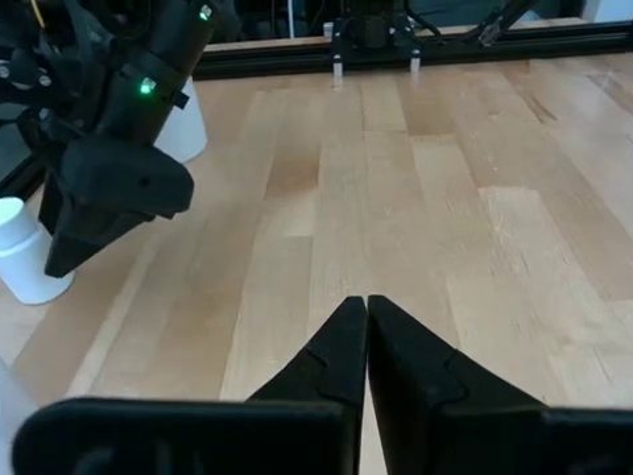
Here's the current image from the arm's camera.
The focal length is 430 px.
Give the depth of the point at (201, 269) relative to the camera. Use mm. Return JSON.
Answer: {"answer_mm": 319}
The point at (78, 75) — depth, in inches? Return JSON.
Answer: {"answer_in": 9.5}
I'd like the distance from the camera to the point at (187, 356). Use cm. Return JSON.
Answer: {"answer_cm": 26.0}
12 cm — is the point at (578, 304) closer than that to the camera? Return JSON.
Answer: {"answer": false}
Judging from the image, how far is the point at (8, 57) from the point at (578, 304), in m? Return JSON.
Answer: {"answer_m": 0.357}
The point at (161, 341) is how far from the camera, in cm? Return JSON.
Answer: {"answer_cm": 27.1}
